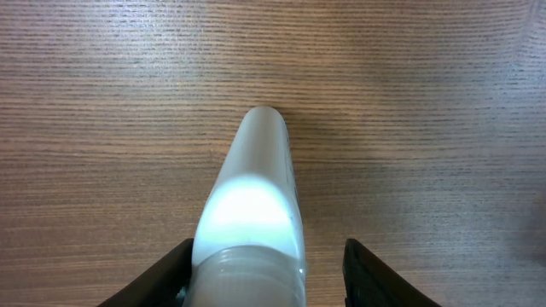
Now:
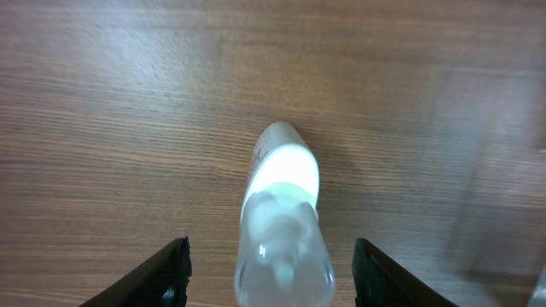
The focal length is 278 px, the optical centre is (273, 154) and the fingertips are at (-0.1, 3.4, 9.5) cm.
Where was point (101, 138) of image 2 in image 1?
[64, 129]
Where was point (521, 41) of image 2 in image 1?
out of view
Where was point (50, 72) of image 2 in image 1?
out of view
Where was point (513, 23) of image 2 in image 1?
out of view
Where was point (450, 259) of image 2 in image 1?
[528, 242]
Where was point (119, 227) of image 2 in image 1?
[112, 233]
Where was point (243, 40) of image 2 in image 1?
out of view
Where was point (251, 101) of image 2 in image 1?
[253, 56]
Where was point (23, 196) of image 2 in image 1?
out of view
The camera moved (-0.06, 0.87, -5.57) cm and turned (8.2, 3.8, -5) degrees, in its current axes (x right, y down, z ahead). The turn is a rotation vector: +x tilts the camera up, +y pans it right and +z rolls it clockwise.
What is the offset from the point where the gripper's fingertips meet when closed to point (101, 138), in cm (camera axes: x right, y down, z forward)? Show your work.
Match in image 1: (64, 129)
Lens distortion: small
With the camera's turn undone = (64, 129) rotated by (-8.2, -3.8, 5) degrees = (37, 149)
Shift in x = 37 - 101 = -64 px
Pixels from centre = 37 - 273 = -236 px
Depth = (focal length × move right - pixels from centre × move ahead) / shift = (278 × (-0.06) - (-236) × (-5.57)) / (-64) = (-16.68 - 1314.52) / (-64) = -1331.2 / (-64) = 20.8 cm
Right of the camera = (x - centre x) × depth / focal length = (101 - 273) × 20.8 / 278 = -12.9 cm
Down from the camera = (y - centre y) × depth / focal length = (138 - 154) × 20.8 / 278 = -1.2 cm
From the fingertips = (right, down, depth) - fingertips = (-12.9, -1.2, 20.8) - (-0.1, 3.4, 9.5) = (-12.8, -4.6, 11.3) cm
Would the fingertips close on that exact spot? no
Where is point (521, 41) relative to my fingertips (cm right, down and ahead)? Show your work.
Match in image 1: out of view, so can't triangulate
Depth ≈ 20.1 cm
Right of the camera ≈ 18.2 cm
Down from the camera ≈ -8.3 cm
From the fingertips = (right, down, depth) - fingertips = (18.2, -8.3, 20.1) - (-0.1, 3.4, 9.5) = (18.3, -11.7, 10.6) cm
Would the fingertips close on that exact spot? no
